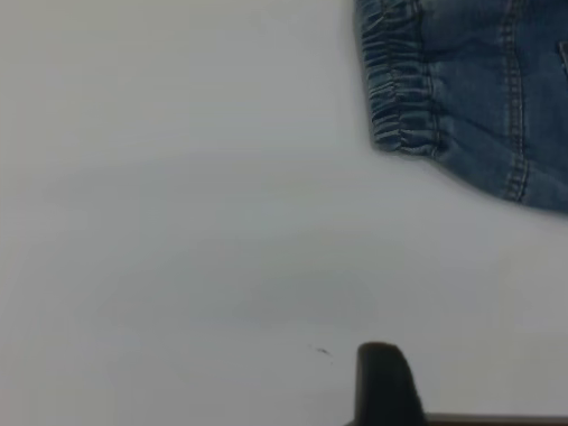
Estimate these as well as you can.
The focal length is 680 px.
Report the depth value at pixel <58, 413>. 37 cm
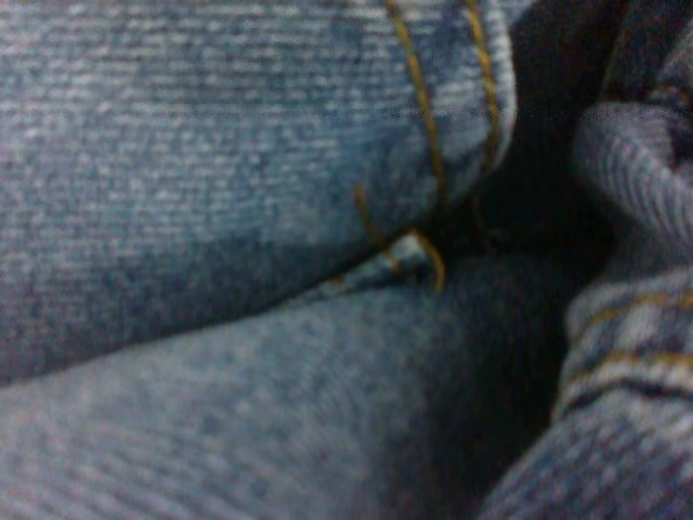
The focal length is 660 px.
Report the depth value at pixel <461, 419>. 10 cm
